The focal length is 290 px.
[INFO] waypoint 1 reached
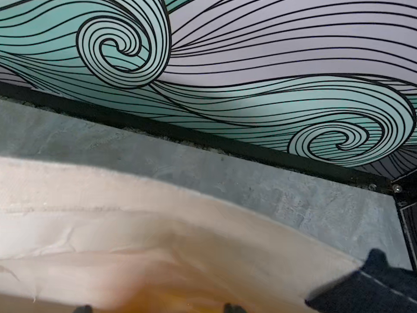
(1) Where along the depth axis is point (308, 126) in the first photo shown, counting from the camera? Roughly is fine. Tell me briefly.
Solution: Its depth is about 45 cm.
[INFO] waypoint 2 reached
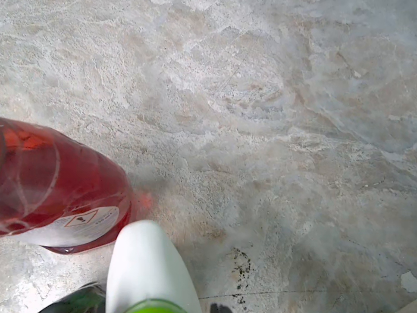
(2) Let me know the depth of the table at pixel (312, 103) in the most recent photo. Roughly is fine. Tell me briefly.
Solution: Close to 33 cm.
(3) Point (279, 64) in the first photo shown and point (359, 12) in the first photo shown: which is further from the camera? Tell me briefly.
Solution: Point (279, 64) in the first photo shown sits farther back.
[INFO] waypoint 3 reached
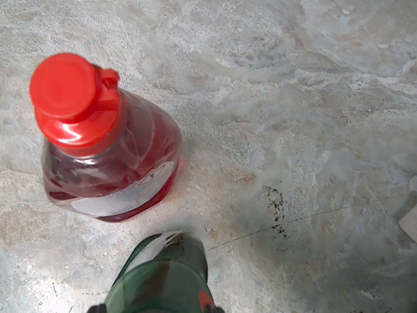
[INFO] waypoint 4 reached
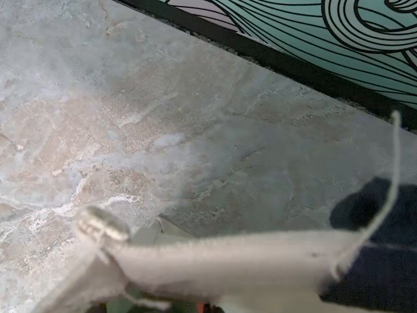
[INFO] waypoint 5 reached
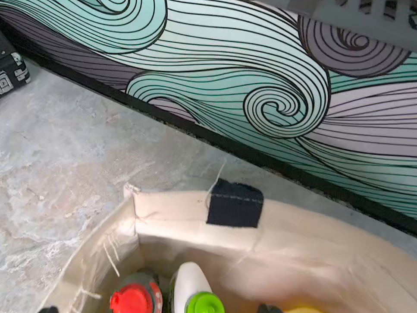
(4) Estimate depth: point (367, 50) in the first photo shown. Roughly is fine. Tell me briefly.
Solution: That's 35 cm.
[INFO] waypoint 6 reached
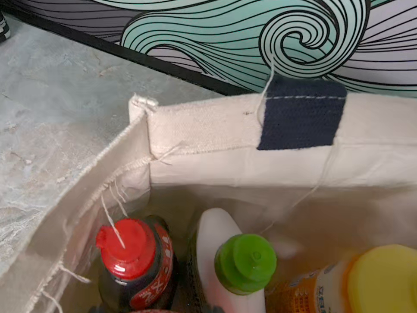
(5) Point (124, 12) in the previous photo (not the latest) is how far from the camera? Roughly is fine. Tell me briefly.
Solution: 44 cm, roughly.
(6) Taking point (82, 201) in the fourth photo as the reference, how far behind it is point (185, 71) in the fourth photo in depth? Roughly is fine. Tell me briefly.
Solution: 6 cm more distance.
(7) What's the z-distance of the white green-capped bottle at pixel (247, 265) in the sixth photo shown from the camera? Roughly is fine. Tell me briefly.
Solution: Maybe 17 cm.
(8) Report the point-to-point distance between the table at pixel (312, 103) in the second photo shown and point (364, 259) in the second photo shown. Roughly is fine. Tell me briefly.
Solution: My estimate is 14 cm.
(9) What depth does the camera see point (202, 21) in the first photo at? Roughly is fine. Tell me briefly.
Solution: Roughly 33 cm from the viewpoint.
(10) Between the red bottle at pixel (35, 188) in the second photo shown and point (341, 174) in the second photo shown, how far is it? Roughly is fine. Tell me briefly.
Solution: Around 28 cm.
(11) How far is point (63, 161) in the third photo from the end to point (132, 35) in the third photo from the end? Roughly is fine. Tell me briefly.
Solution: Roughly 17 cm in a straight line.
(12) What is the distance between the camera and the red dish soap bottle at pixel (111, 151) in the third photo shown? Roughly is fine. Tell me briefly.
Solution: Somewhere near 11 cm.
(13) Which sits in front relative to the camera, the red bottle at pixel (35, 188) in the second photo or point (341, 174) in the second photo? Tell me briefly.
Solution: It looks like the red bottle at pixel (35, 188) in the second photo is nearer.
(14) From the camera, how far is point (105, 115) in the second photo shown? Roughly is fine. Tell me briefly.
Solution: 30 cm or so.
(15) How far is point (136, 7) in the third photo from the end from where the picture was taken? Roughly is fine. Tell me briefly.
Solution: Looks like 39 cm.
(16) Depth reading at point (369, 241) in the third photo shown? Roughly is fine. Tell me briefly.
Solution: It's roughly 31 cm from the lens.
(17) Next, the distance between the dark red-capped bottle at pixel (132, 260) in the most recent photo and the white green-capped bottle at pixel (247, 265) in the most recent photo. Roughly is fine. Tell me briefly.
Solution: Around 6 cm.
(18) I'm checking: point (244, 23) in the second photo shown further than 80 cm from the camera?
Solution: Nope.
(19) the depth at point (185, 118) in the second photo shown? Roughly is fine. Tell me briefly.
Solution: I'd say 31 cm.
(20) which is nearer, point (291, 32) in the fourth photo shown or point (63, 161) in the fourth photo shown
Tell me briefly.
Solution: Point (63, 161) in the fourth photo shown is closest.
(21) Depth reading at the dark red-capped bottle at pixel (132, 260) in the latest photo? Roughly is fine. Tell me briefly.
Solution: Estimated at 14 cm.
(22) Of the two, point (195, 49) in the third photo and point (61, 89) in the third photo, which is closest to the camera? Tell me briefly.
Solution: Going with point (61, 89) in the third photo.
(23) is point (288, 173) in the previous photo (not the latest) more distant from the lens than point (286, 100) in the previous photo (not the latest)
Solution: Yep.
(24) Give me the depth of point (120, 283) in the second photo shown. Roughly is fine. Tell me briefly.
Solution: 10 cm, roughly.
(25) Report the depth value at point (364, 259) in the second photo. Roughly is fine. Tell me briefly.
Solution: 28 cm or so.
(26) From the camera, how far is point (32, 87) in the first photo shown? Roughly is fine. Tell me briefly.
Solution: 39 cm from the camera.
